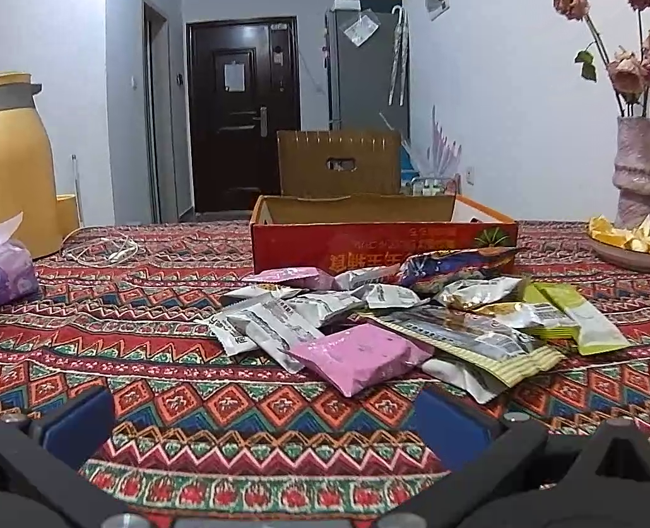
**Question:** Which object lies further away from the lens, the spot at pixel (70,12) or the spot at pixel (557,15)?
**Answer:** The spot at pixel (70,12)

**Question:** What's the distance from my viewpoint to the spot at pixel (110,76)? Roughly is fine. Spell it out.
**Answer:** Two hundred sixty-one centimetres

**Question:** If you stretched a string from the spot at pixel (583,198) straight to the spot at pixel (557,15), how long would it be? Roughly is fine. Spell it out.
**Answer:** Fifty-six centimetres

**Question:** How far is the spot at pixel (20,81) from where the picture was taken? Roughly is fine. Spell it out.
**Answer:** Fifty-nine centimetres

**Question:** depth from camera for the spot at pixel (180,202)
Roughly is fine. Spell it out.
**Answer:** Four hundred fifty-two centimetres

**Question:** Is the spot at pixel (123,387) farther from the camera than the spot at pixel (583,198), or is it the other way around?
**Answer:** The spot at pixel (583,198)

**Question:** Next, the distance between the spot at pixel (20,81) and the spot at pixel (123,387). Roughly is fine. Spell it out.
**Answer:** Fifty-eight centimetres

